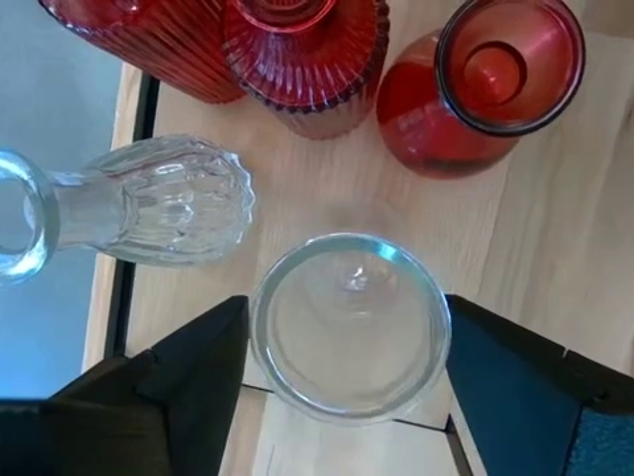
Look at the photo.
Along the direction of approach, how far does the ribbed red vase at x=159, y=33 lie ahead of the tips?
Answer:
5.5 cm.
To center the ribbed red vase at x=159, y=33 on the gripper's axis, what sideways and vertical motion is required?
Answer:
5.9 cm to the left, then 7.2 cm up.
